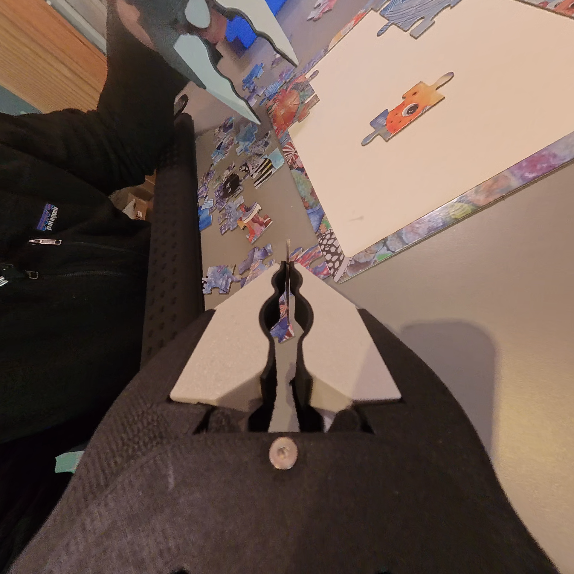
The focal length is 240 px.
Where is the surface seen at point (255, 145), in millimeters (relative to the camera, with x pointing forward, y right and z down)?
(325, -43, -192)

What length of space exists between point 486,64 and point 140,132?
18.52 inches

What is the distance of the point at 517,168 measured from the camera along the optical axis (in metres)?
0.143

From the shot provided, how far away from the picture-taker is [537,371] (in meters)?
0.114

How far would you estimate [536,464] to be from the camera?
0.346 feet

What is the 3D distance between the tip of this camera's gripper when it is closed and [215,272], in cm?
15.8

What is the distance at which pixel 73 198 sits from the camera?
0.343 m

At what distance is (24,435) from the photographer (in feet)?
0.838

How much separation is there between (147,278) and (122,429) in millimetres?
350

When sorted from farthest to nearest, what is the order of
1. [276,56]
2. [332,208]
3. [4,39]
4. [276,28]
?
1. [4,39]
2. [276,56]
3. [276,28]
4. [332,208]

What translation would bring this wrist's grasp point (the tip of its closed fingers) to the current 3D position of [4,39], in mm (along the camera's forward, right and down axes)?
(378, -622, -531)

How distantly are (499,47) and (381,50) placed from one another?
0.111 m

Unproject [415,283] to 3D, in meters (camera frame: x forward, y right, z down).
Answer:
(0.156, 0.084, -0.002)

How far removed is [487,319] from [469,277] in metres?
0.026

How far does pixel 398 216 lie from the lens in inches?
6.97

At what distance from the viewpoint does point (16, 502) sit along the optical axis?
234 millimetres

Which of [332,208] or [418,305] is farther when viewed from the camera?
[332,208]

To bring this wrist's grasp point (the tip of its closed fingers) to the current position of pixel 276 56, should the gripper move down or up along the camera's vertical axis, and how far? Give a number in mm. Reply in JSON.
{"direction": "up", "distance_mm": 337}

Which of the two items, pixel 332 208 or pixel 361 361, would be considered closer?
pixel 361 361

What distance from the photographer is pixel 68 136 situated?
1.217ft

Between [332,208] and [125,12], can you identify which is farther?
[125,12]

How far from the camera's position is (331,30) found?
0.305 metres

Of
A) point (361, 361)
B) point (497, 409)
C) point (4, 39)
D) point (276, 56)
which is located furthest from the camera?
point (4, 39)

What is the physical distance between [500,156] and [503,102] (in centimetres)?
4.3

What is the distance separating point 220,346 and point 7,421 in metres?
0.321

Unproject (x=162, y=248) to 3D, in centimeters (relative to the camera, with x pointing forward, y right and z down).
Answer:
(34.2, -17.7, -5.5)

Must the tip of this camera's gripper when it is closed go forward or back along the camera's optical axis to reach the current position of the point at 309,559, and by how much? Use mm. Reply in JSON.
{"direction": "back", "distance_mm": 115}
